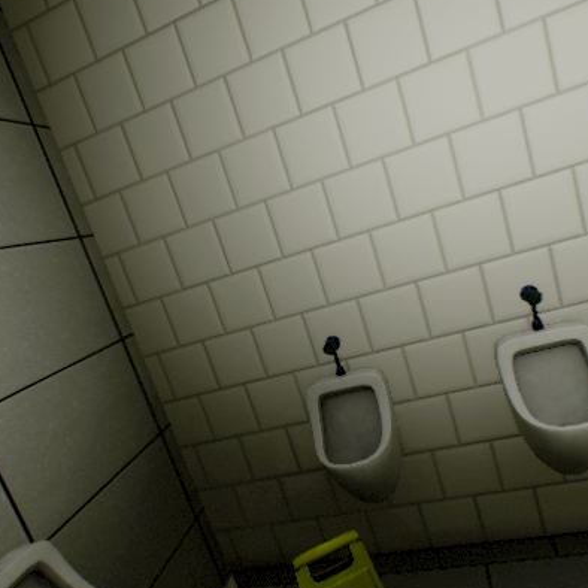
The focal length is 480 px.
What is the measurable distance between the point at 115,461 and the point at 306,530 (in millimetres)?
1005

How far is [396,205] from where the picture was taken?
191 cm

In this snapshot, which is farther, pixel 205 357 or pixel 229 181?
pixel 205 357

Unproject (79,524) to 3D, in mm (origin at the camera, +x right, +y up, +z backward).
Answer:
(-777, -843, -1675)

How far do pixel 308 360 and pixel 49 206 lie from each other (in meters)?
1.27

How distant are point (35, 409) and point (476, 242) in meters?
1.74

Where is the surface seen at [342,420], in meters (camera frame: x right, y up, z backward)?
(0.22, -0.57, -2.09)

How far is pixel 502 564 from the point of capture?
2.04 metres

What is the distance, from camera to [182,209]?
2.12 metres

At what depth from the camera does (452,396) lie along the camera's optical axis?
6.53 ft

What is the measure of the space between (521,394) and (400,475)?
0.65m

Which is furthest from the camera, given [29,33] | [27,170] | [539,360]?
[29,33]

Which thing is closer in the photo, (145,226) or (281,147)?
(281,147)

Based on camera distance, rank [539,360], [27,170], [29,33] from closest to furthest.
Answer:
1. [539,360]
2. [27,170]
3. [29,33]

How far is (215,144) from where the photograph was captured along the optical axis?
6.67ft

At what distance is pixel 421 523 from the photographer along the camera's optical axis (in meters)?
2.13

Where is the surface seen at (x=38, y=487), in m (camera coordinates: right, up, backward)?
(-0.86, -0.66, -1.57)

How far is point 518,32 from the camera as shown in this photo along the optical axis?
1707mm

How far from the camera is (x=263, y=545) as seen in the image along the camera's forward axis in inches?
93.3

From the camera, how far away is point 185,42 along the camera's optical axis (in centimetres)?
199

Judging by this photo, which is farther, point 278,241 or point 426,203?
point 278,241

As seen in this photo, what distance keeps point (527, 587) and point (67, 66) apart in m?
2.93

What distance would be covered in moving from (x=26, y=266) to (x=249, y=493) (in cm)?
145
